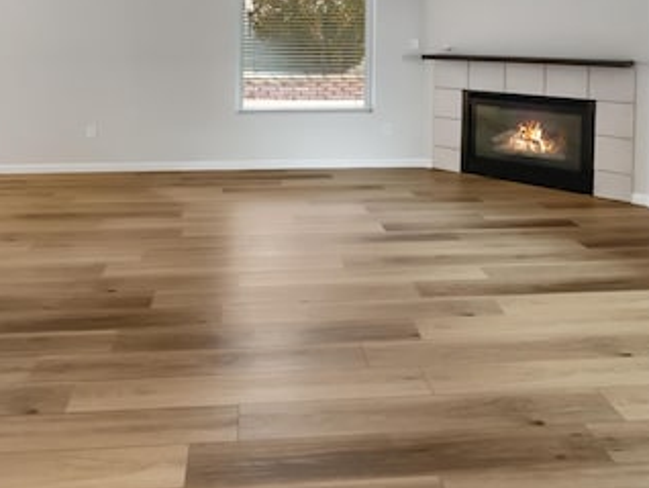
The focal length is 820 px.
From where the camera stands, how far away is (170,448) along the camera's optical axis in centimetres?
248

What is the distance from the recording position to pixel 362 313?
379 cm

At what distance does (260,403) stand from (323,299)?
4.05 feet

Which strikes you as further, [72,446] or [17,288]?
[17,288]

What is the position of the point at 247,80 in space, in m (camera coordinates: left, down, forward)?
(0.78, -1.65, 8.24)

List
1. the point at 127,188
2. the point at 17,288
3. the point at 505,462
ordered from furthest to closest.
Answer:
the point at 127,188 → the point at 17,288 → the point at 505,462

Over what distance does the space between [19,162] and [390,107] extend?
3720 millimetres

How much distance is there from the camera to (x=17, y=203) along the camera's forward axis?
6451 mm

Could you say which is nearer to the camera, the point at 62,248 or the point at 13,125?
the point at 62,248

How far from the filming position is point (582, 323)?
12.0ft

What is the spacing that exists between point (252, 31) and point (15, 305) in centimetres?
498

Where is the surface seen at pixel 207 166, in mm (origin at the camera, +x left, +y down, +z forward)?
(1182, -780, 8201)

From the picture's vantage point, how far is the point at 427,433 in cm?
260

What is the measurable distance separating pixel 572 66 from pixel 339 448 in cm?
515

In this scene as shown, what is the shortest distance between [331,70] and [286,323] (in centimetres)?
511

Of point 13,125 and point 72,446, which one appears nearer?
point 72,446

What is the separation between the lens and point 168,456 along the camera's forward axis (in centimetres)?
243

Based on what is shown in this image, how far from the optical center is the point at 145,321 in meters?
3.66

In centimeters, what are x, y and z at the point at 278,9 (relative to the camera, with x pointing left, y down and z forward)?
(46, -235, 816)

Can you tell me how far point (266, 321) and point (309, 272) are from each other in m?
0.86

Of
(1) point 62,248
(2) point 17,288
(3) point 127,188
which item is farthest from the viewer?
(3) point 127,188

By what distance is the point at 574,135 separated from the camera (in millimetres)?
7027

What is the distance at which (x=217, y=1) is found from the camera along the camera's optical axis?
8.01 m
